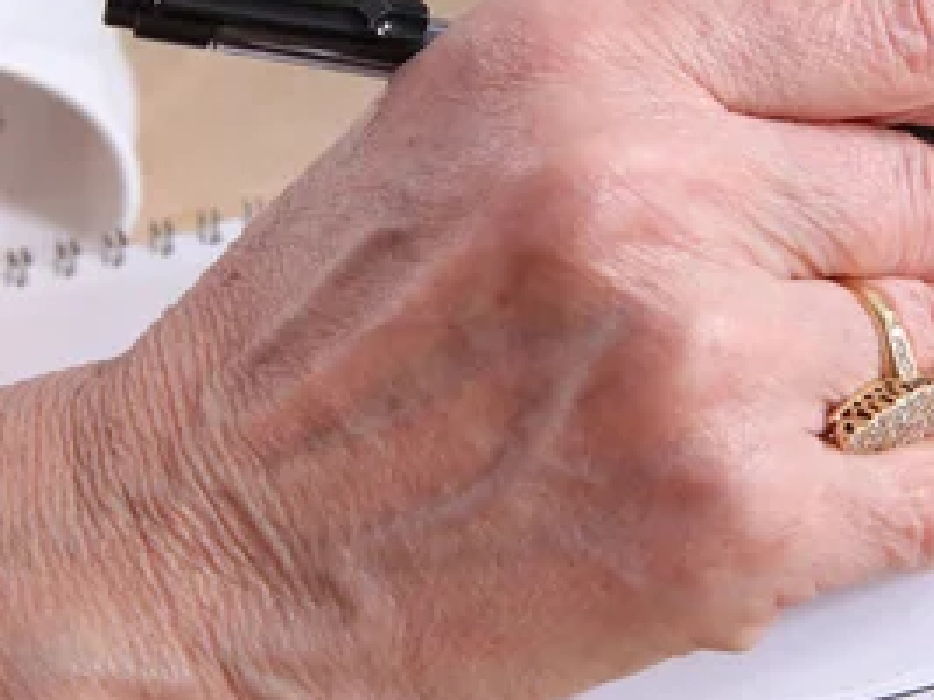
Less than 28 cm between the lens and the surface at (550, 292)?
Answer:
no
please estimate depth for the gold ring
Answer:
45.1 cm
How far into the scene is the black pen seen at (400, 36), counting from the camera?
Answer:
48.2 cm
